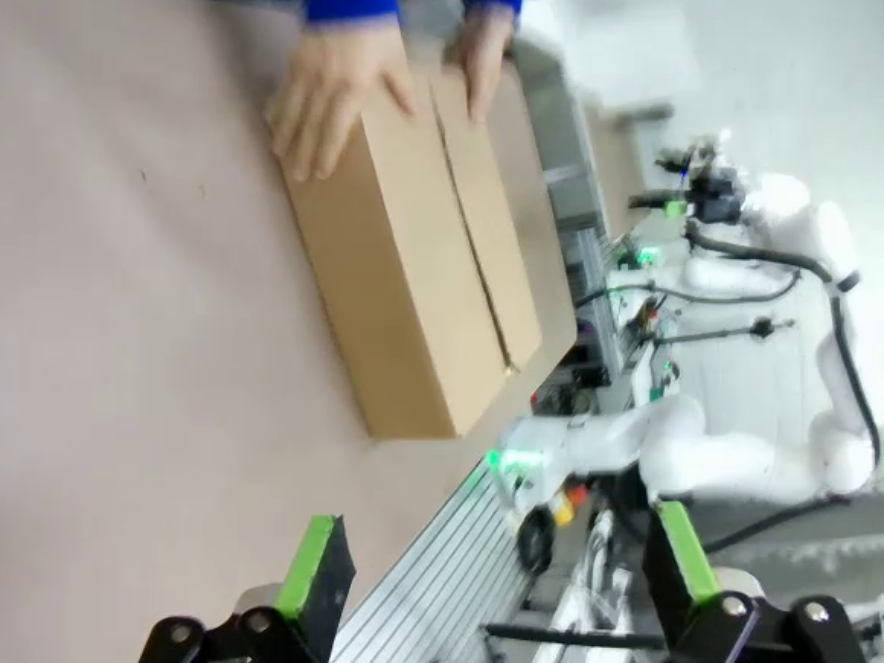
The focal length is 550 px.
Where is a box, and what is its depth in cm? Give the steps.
Pixel: (407, 229)
Endpoints: (370, 102), (466, 431)
Apparent size = √((466 - 370)² + (431 - 102)²) = 343 px
Physical size ≈ 30.5 cm
Distance = focal length × physical size / apparent size = 550 × 30.5 / 343 = 48.9 cm
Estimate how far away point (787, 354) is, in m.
3.095
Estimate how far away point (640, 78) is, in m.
2.022
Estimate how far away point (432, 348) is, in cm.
47.5
